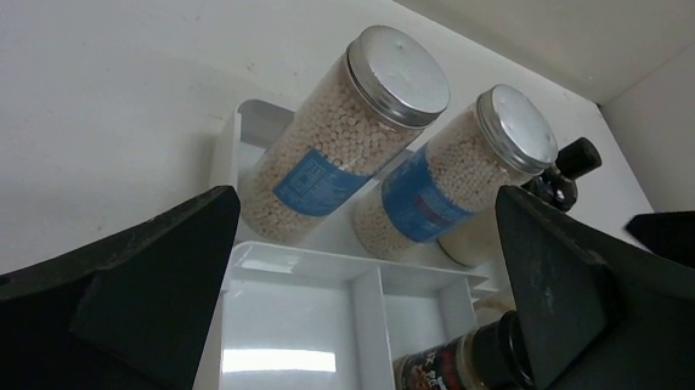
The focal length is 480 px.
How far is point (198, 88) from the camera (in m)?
0.350
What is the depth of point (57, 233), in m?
0.242
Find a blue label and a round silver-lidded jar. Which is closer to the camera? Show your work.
Blue label: pixel (419, 210), depth ≈ 31.5 cm
Round silver-lidded jar: pixel (384, 89), depth ≈ 21.9 cm
Compare the depths: 21.9 < 31.5
Closer to the camera: round silver-lidded jar
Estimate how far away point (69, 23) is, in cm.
31.6
